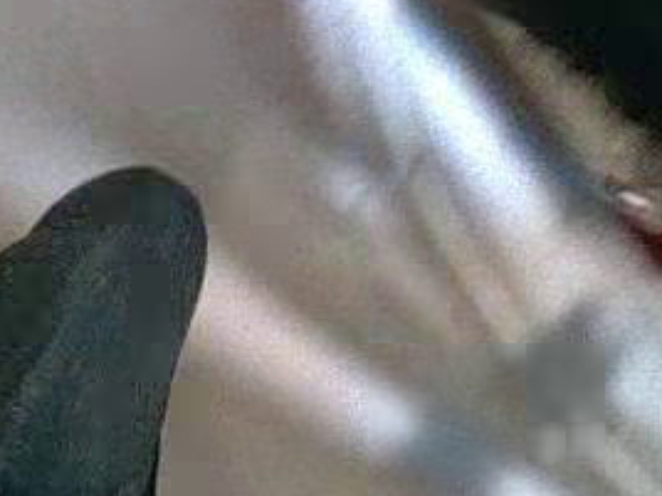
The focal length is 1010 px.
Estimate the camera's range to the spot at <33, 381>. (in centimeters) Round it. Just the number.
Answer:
7
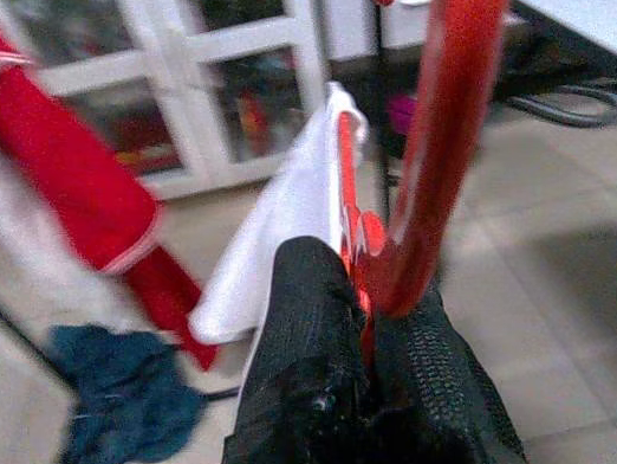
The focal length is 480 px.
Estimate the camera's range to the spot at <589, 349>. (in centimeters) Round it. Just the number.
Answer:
90
